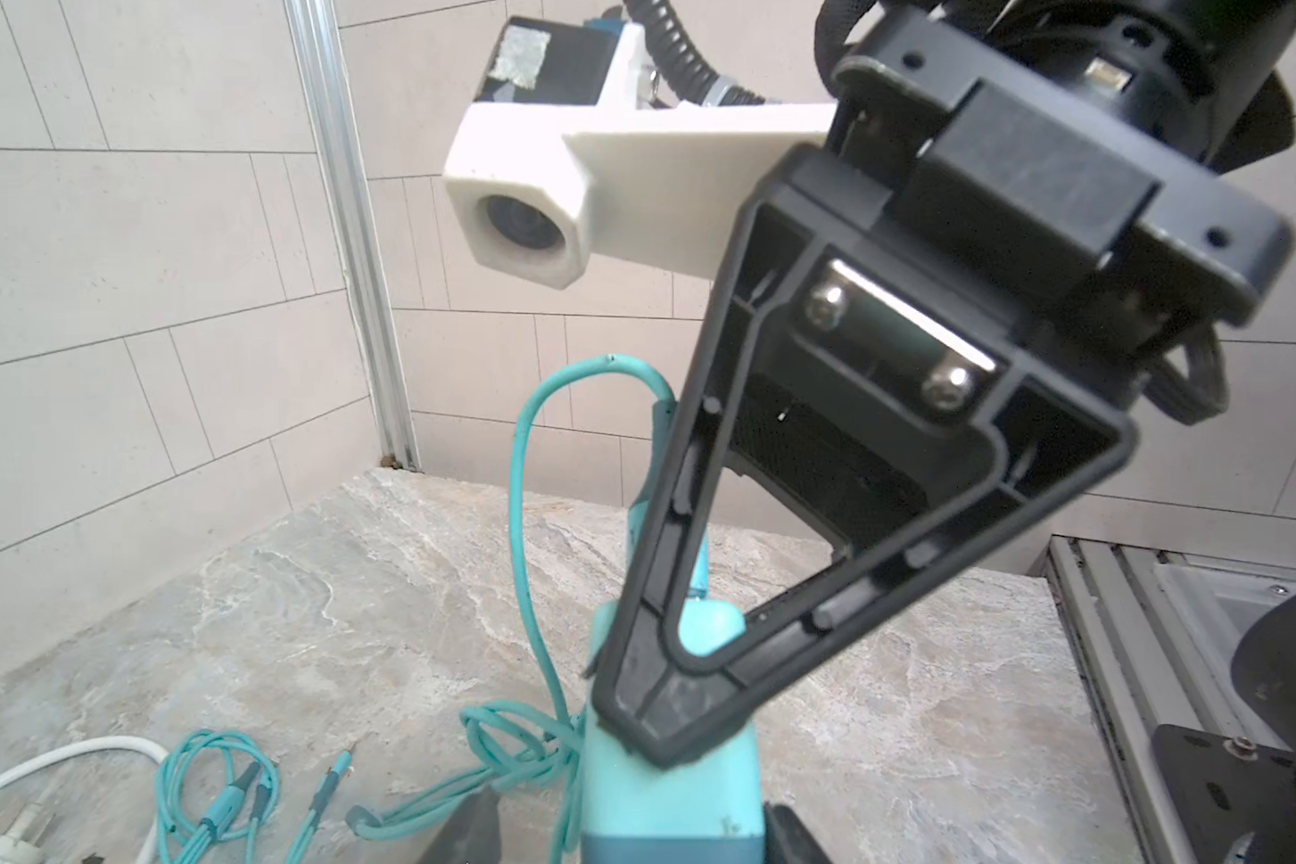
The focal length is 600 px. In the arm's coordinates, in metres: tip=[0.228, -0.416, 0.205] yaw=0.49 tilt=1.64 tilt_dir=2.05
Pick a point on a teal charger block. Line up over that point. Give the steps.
Teal charger block: pixel (671, 826)
Where the gripper would land: (616, 825)
Offset right in the image ~ 0.008 m
Offset up in the image ~ -0.006 m
Image right, in the arm's axes = (cos(yaw), sin(yaw)) = (cos(0.49), sin(0.49)) = (0.882, 0.471)
Image up, in the arm's axes = (-sin(yaw), cos(yaw)) = (-0.471, 0.882)
Move = offset right * image right + offset up * image up = 0.008 * (0.882, 0.471) + (-0.006) * (-0.471, 0.882) = (0.010, -0.002) m
Target = tip + move = (0.228, -0.416) + (0.010, -0.002) = (0.238, -0.418) m
Distance to move = sqrt(0.010**2 + (-0.002)**2) = 0.010 m
Lined up before moving (within 0.02 m)? 0.010 < 0.02, so yes
